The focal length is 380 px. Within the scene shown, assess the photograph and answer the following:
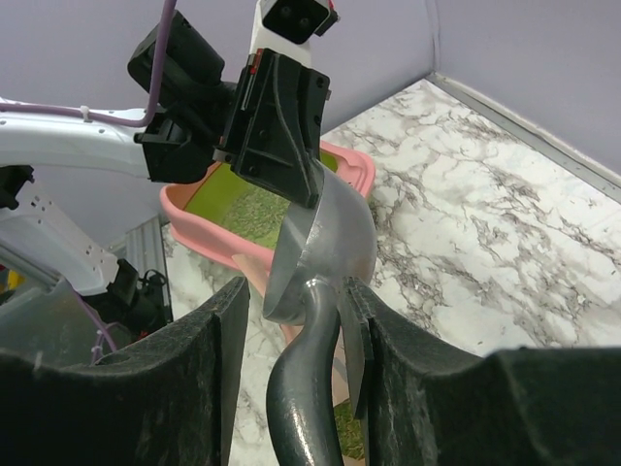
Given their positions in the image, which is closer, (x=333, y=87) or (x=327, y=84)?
(x=327, y=84)

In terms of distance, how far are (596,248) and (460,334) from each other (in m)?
0.219

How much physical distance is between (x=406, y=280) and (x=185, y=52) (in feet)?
1.399

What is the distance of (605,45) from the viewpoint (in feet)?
1.590

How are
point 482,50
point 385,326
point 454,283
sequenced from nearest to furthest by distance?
point 385,326
point 454,283
point 482,50

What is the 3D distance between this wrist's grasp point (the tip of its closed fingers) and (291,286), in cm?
7.0

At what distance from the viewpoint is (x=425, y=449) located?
0.173 ft

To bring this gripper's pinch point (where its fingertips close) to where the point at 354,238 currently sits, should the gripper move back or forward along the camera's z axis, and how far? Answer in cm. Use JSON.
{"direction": "forward", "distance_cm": 8.9}

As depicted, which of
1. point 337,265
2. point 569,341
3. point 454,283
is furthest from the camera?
point 454,283

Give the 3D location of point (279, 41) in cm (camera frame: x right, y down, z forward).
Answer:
(-2.6, -15.4, 30.3)

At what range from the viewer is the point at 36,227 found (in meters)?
0.490

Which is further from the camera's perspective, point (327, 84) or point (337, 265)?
point (327, 84)

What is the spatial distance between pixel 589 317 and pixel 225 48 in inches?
28.73

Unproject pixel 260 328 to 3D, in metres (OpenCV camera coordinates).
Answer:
(-0.084, 0.153, 0.622)

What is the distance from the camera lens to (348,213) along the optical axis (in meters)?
0.245

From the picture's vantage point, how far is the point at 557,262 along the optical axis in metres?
0.517

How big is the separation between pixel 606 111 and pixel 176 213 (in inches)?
26.43

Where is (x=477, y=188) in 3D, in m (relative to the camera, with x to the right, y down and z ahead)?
(0.278, -0.077, 0.638)

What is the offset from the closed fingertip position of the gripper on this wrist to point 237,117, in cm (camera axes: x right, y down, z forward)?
(-5.2, -11.0, 14.9)

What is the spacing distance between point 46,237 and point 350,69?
2.183 ft

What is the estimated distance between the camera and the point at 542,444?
0.097 feet

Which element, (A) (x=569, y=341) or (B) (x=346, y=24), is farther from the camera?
(B) (x=346, y=24)

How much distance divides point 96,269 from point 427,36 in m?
0.814

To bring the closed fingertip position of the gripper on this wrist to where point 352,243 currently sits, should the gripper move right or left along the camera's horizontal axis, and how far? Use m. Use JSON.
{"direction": "right", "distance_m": 0.032}

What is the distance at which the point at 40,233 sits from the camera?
1.633 feet

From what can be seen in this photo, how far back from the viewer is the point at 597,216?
0.535 metres

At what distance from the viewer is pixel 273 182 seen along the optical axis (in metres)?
0.288
